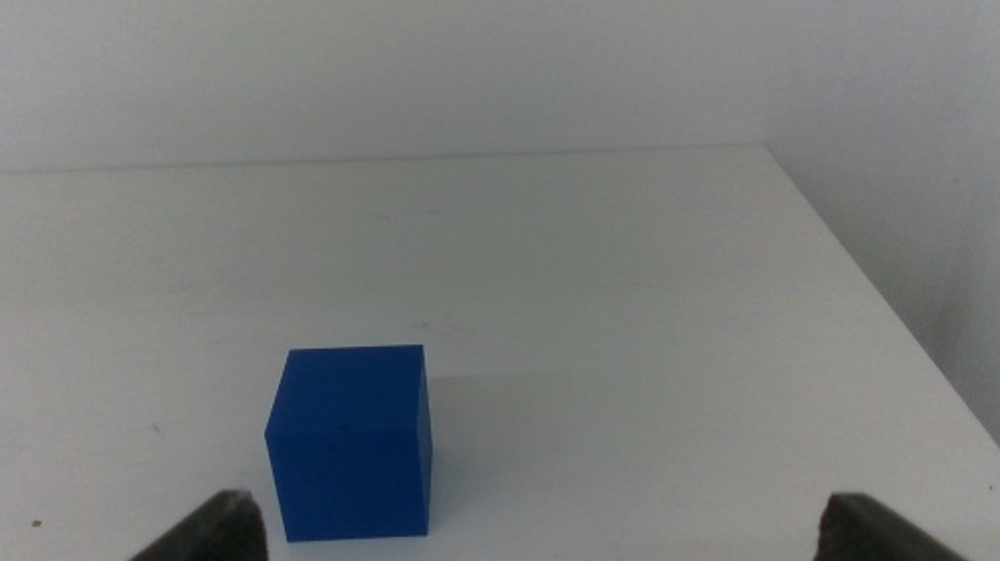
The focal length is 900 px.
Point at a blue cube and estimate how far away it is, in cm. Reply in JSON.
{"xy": [349, 433], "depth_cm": 29.6}
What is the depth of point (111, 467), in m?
0.360
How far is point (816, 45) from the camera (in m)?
0.602
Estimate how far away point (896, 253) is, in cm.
68.1
